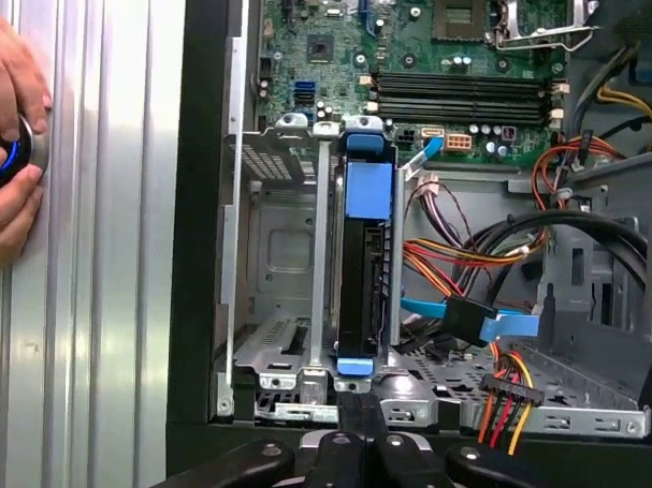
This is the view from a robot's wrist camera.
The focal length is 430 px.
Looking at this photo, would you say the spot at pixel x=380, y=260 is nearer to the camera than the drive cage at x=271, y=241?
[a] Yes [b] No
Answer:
a
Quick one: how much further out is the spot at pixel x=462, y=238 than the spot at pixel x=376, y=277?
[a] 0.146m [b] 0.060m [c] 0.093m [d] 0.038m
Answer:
a
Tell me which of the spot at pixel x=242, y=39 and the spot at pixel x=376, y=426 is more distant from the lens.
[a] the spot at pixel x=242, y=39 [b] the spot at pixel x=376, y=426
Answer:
a
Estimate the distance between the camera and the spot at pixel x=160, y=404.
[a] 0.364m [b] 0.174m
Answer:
a
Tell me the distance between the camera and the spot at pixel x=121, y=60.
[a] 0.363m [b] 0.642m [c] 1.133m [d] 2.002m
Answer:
a
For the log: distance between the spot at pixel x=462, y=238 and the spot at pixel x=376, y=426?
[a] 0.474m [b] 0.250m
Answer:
b
